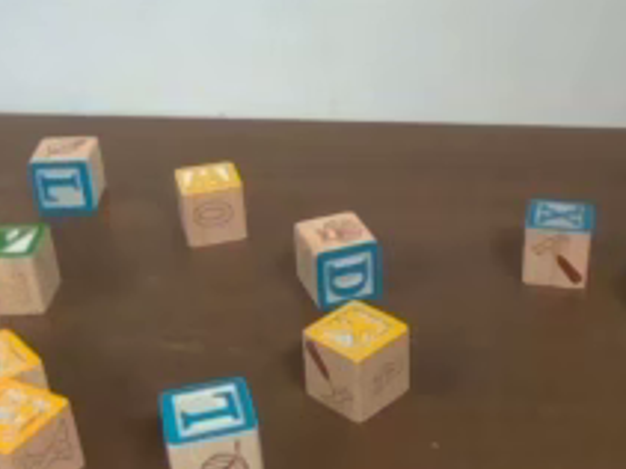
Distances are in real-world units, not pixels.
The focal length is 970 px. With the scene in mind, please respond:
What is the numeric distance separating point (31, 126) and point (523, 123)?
0.320 metres

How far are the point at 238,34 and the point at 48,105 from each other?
0.464ft

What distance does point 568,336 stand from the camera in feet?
1.361

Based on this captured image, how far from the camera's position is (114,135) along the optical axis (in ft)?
2.070

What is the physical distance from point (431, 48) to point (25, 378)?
13.45 inches

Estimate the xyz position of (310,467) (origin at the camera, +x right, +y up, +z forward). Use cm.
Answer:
(0.0, -8.5, 35.5)

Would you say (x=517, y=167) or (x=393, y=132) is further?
(x=393, y=132)

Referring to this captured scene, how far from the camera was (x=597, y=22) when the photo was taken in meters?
0.578

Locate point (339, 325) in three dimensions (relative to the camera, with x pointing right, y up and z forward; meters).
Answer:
(0.012, -0.035, 0.377)

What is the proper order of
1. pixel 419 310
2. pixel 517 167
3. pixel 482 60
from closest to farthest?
pixel 419 310
pixel 517 167
pixel 482 60

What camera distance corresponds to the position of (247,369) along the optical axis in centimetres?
40.9

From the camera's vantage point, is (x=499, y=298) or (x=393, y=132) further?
(x=393, y=132)

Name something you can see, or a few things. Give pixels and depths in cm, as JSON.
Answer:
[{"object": "blue block", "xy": [206, 425], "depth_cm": 33.3}]

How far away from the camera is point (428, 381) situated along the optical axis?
1.293 feet

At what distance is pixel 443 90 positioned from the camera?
616 mm

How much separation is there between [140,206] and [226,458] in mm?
236

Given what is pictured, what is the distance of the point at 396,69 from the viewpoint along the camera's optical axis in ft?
2.016

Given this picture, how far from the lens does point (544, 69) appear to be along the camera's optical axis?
1.964ft
